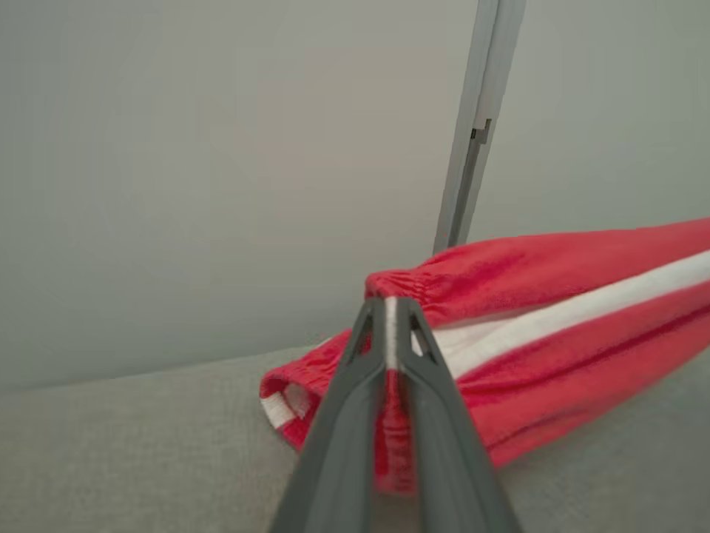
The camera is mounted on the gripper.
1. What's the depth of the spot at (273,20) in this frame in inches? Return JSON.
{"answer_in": 12.0}
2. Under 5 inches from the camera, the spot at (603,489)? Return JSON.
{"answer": false}
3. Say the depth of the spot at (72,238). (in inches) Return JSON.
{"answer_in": 13.8}
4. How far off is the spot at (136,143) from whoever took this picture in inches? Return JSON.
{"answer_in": 12.9}
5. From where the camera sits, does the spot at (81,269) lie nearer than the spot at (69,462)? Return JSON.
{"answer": false}
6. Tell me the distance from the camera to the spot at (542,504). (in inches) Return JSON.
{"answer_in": 6.7}
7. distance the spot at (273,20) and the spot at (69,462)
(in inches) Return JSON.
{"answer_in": 13.0}
